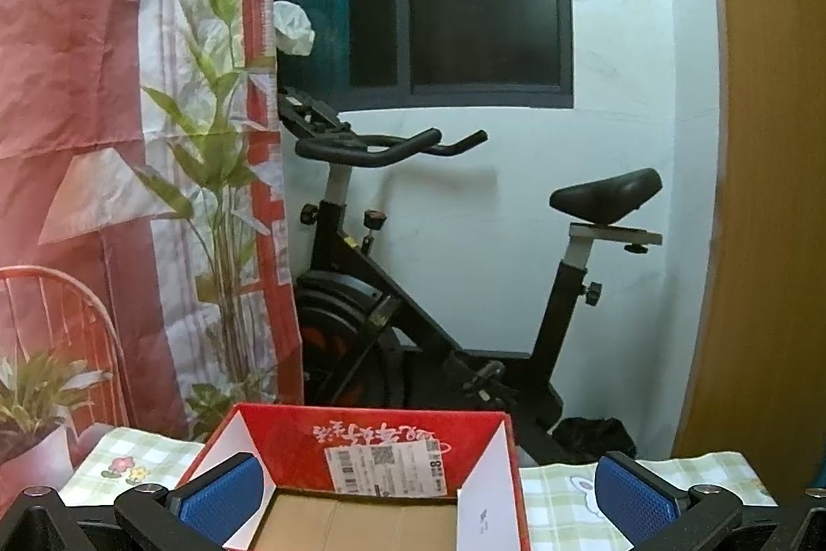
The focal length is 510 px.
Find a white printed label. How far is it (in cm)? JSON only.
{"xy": [402, 467], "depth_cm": 56.3}
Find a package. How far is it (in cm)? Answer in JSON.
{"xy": [375, 501], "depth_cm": 58.2}
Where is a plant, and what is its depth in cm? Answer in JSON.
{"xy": [35, 393], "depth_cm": 56.5}
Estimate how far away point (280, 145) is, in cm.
104.6
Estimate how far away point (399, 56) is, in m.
1.40
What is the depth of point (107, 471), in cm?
61.1
